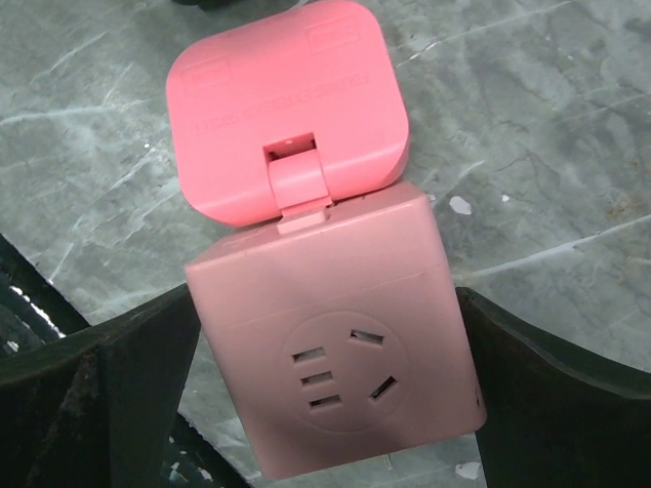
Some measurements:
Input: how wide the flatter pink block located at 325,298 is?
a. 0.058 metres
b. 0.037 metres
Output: a.
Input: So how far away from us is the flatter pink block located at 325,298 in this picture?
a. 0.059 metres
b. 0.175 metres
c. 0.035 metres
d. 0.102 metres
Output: d.
